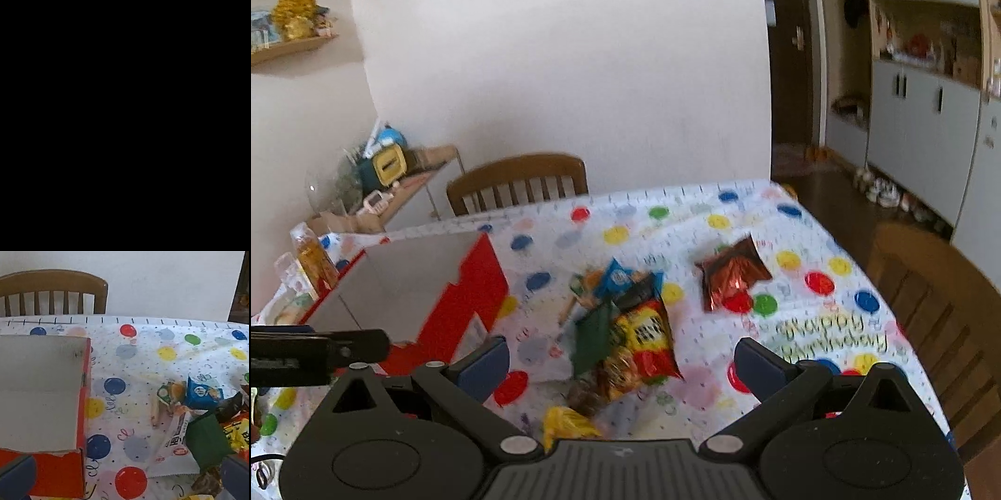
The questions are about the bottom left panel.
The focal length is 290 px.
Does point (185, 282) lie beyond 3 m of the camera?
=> no
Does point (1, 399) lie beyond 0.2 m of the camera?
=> yes
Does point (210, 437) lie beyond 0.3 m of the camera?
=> yes
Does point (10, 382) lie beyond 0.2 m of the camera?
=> yes
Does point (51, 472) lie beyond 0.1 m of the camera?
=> yes
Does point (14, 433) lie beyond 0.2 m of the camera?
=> yes
